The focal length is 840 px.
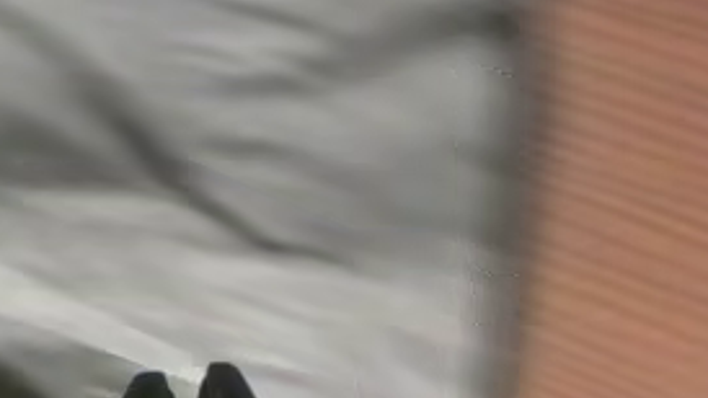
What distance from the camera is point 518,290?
0.637 ft

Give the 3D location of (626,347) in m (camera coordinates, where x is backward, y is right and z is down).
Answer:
(-0.201, 0.057, 0.032)

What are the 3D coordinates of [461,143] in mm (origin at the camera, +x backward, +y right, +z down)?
(-174, 20, -11)

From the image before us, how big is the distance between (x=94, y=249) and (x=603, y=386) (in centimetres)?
12.1

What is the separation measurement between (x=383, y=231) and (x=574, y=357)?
5.3 cm

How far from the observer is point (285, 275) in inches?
7.74

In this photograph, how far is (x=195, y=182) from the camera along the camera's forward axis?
0.602 ft

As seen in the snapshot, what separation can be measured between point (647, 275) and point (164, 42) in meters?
0.11

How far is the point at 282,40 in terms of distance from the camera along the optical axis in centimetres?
16.3

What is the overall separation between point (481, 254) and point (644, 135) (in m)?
0.04

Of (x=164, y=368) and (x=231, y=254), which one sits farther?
(x=164, y=368)

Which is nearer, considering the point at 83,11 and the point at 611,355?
the point at 83,11

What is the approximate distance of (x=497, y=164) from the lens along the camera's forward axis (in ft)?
0.58

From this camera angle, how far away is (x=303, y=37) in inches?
6.40

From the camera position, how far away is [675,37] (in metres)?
0.16

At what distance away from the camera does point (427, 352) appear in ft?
0.68

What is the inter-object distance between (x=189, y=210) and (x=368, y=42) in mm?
58

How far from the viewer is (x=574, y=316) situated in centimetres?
19.7

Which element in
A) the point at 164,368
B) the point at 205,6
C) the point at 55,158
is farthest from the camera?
the point at 164,368

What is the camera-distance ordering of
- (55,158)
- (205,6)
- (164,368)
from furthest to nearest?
1. (164,368)
2. (55,158)
3. (205,6)

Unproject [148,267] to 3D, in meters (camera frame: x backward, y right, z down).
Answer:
(-0.199, -0.049, 0.017)

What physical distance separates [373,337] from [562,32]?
8.4 centimetres

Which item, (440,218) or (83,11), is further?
(440,218)
